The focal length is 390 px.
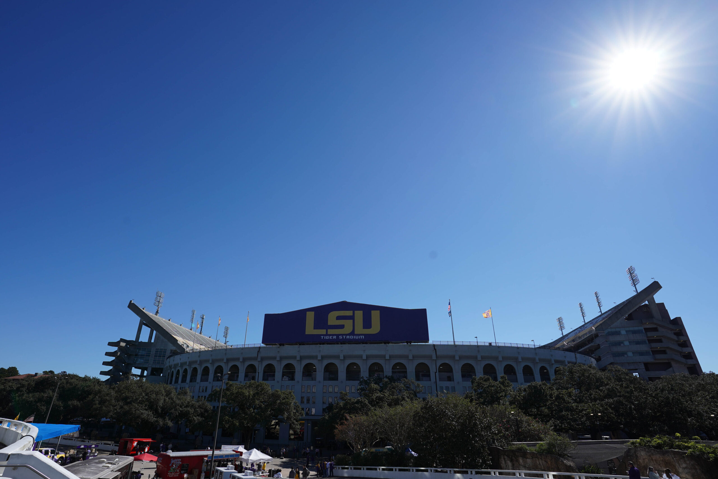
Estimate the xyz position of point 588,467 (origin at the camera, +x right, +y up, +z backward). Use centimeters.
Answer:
(1208, -1201, -2048)

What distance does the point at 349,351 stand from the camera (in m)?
64.6

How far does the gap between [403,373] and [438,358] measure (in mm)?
6684

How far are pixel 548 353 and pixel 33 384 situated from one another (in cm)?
8127

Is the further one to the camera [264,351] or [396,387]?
[264,351]

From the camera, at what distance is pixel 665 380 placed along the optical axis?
3981cm

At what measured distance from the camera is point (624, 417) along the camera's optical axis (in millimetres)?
35594

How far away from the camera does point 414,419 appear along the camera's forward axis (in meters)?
27.7

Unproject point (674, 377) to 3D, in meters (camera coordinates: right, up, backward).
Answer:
(35.78, -15.70, -44.09)

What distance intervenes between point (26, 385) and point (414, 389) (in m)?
56.6

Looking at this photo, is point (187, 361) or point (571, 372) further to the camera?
point (187, 361)

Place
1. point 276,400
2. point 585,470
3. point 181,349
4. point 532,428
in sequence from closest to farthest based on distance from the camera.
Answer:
point 585,470 < point 532,428 < point 276,400 < point 181,349

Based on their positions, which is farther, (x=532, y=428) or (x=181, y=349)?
(x=181, y=349)

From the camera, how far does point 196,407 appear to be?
5366cm

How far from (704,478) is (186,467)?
29.3 meters

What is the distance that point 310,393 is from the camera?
62781 millimetres

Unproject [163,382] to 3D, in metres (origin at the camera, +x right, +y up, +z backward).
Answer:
(-39.47, -29.00, -78.56)

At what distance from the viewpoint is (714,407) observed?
32594 mm

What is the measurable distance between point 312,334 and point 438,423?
144 ft

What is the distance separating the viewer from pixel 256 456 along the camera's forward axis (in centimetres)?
2966

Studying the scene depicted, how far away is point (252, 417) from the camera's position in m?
47.4

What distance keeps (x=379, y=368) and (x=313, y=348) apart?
11758mm

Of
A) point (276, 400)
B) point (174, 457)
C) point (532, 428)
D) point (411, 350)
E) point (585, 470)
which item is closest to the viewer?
point (585, 470)
